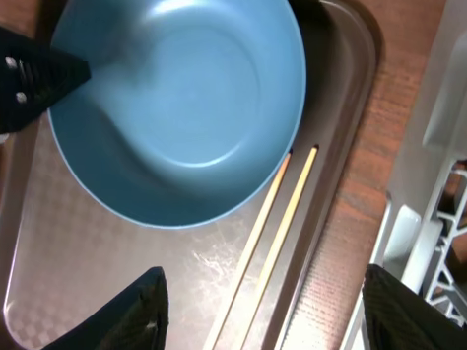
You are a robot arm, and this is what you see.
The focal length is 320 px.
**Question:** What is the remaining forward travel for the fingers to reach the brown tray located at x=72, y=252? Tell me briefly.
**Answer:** 17.7 cm forward.

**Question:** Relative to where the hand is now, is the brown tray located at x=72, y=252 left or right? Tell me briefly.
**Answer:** Left!

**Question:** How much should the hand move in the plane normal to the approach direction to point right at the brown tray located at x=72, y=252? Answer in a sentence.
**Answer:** It's 19.4 cm left and 12.5 cm down in the gripper's frame.

